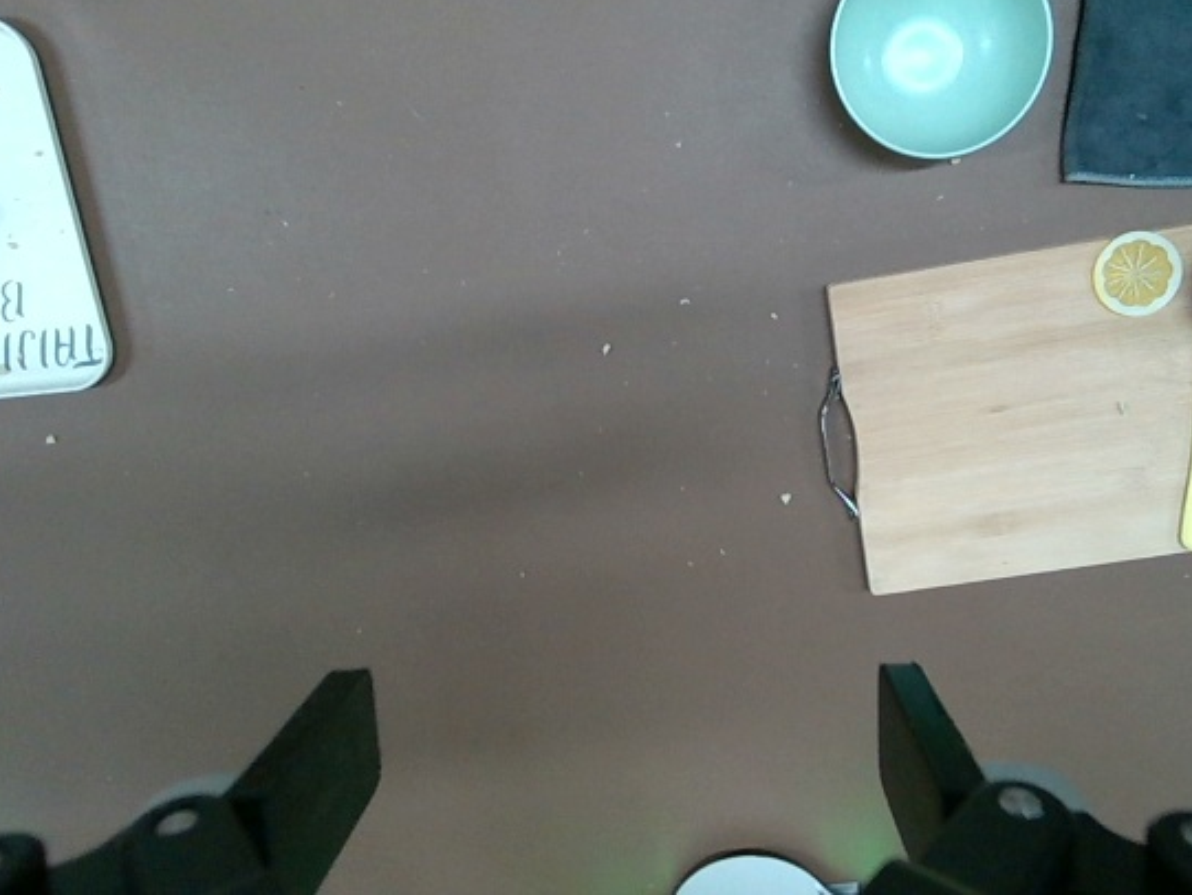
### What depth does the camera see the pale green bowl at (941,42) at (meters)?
Roughly 0.554 meters.

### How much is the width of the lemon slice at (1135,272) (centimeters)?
Roughly 5.9 centimeters.

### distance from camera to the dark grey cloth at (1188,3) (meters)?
Roughly 0.546 meters.

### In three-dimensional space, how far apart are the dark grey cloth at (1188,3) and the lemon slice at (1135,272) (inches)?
Roughly 6.9 inches.

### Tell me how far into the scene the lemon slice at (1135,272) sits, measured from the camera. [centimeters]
Roughly 57.4 centimeters.

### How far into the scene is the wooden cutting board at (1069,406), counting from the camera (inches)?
Roughly 23.6 inches.

